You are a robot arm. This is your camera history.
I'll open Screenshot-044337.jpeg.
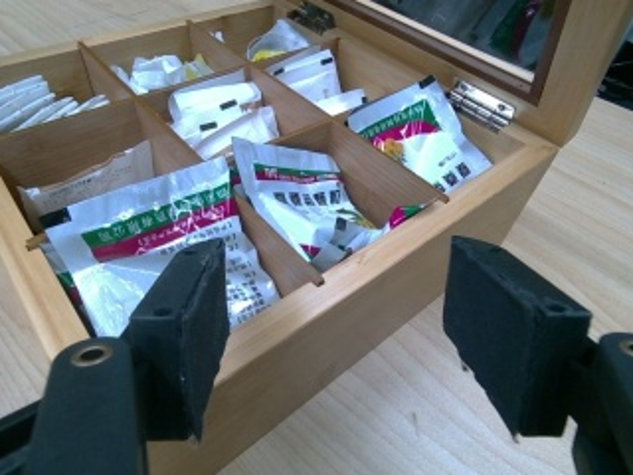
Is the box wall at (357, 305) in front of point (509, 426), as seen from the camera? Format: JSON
{"value": false}
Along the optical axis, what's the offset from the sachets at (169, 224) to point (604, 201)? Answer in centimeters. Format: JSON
{"value_cm": 15.8}
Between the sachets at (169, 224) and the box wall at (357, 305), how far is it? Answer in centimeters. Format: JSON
{"value_cm": 7.4}
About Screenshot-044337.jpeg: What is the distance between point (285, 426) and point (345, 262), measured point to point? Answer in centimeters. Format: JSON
{"value_cm": 8.3}
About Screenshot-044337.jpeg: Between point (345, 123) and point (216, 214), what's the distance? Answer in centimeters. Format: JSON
{"value_cm": 8.5}
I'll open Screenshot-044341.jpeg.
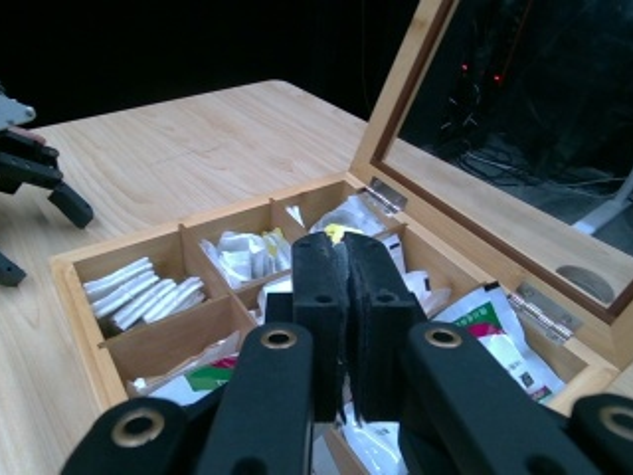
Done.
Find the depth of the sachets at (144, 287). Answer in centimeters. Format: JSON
{"value_cm": 24.8}
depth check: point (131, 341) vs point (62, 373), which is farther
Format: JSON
{"value": "point (62, 373)"}
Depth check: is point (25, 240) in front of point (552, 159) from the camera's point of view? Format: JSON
{"value": true}
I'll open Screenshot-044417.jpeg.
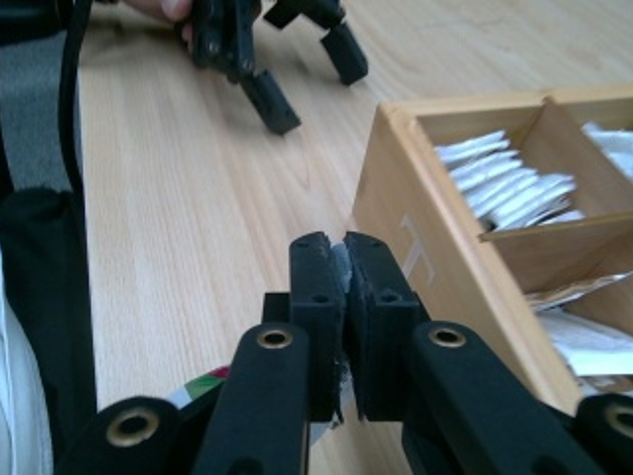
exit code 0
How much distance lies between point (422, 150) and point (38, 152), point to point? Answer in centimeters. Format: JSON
{"value_cm": 122.5}
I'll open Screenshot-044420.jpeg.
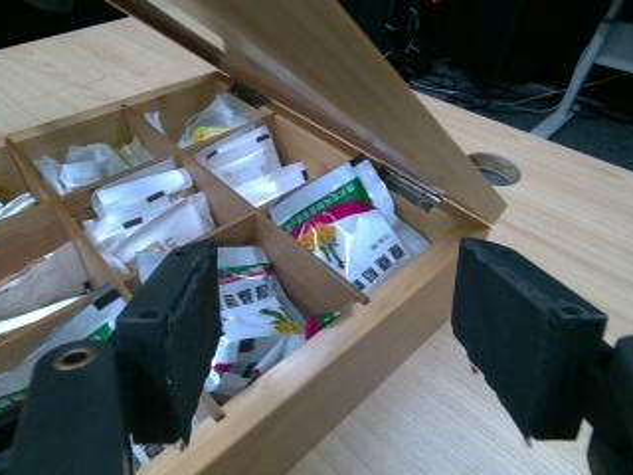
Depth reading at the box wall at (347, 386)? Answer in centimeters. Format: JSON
{"value_cm": 18.4}
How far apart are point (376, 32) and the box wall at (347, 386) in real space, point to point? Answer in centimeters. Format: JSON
{"value_cm": 163.4}
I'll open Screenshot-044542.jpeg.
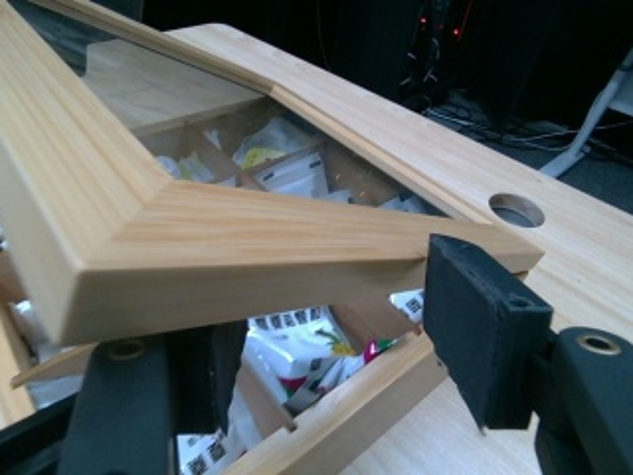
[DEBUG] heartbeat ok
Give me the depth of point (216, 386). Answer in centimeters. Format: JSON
{"value_cm": 7.3}
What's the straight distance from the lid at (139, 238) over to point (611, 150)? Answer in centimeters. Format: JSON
{"value_cm": 232.5}
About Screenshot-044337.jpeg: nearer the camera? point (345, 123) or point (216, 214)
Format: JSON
{"value": "point (216, 214)"}
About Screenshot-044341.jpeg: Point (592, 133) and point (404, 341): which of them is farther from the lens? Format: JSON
{"value": "point (592, 133)"}
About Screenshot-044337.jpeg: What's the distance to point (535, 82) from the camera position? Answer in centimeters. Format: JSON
{"value_cm": 20.7}
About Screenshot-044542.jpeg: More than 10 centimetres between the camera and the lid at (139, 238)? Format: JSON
{"value": false}
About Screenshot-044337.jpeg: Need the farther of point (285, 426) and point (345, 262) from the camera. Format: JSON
{"value": "point (285, 426)"}
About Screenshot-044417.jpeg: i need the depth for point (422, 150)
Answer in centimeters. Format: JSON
{"value_cm": 17.2}
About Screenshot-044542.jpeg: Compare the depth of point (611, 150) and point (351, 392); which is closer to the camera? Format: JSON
{"value": "point (351, 392)"}
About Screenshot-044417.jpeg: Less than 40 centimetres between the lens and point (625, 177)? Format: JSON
{"value": true}
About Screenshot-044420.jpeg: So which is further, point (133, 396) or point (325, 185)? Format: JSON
{"value": "point (325, 185)"}
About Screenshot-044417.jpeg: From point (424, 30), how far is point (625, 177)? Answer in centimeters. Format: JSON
{"value_cm": 27.5}
